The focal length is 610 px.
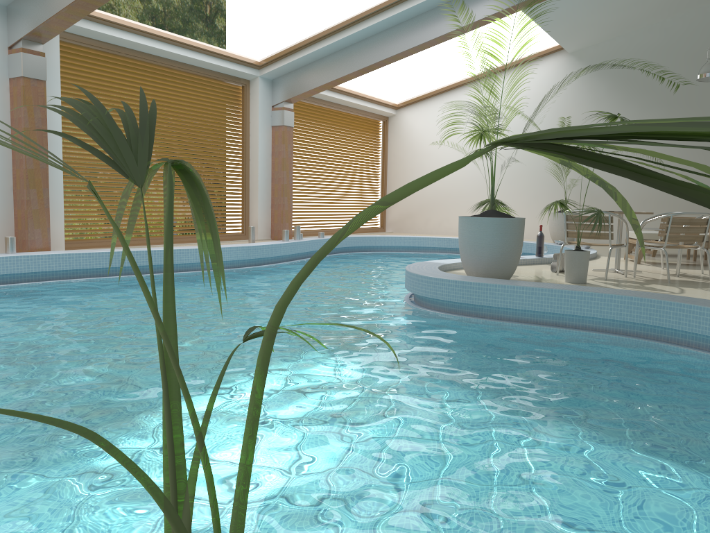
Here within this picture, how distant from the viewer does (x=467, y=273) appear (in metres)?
6.21

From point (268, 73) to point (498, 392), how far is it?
9391 millimetres

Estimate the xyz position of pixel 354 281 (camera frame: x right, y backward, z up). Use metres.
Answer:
(0.00, -8.00, -0.19)

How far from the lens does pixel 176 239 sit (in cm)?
1034

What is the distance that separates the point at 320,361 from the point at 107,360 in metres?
1.33

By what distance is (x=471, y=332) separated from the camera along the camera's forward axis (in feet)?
16.3

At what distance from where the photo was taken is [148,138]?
396mm

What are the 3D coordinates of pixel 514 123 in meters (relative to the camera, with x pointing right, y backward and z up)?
(3.72, -14.32, 3.32)

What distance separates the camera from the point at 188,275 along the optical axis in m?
8.21

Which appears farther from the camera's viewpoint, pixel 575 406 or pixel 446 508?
pixel 575 406

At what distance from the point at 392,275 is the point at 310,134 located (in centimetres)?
592

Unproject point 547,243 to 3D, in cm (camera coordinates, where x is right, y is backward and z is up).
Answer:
(356, -1138, 42)

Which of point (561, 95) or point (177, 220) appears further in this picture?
point (561, 95)

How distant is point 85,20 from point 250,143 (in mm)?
3813

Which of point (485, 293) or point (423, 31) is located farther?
point (423, 31)

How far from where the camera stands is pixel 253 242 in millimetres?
10483

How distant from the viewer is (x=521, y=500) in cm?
213

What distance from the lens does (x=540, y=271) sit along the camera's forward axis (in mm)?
7233

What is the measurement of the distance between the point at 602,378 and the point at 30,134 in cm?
712

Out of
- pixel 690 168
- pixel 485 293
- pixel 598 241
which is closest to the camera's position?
pixel 485 293

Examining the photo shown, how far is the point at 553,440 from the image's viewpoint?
106 inches

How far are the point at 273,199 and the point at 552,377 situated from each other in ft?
29.3

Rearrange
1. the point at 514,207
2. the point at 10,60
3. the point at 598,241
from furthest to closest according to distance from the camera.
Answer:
the point at 514,207
the point at 598,241
the point at 10,60
